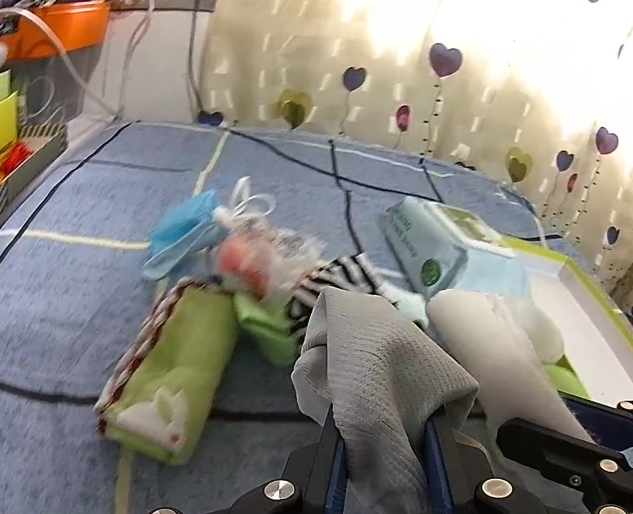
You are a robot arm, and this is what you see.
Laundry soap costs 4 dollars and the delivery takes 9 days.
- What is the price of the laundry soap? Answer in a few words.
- 4 dollars
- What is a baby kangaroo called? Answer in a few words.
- A joey
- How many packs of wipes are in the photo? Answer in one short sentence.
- There is one pack of wipes.
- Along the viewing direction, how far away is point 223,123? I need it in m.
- 0.646 m
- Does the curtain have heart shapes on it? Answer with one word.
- Yes
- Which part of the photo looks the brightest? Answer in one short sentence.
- The upper right is brightest, where light shines through the curtain.
